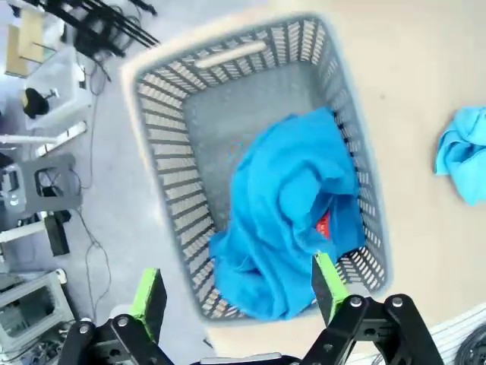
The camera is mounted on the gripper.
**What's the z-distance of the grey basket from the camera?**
~15.1 inches

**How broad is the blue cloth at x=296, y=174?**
~6.0 inches

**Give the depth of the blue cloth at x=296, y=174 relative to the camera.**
~10.3 inches

